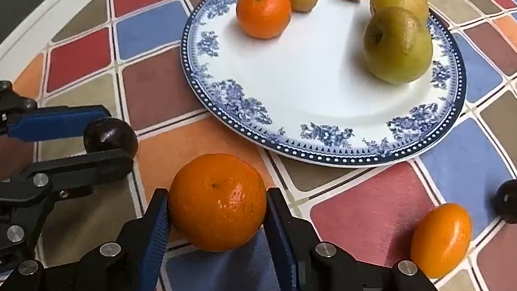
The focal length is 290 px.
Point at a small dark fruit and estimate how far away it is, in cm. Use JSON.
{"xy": [106, 133], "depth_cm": 13.4}
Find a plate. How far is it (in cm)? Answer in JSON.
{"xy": [301, 94], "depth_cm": 17.1}
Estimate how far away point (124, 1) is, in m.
0.283
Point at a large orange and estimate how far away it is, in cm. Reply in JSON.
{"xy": [216, 194], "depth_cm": 10.3}
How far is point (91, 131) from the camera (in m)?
0.134
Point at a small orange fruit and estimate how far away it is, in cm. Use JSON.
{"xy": [262, 8], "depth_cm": 18.1}
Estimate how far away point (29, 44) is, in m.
0.279
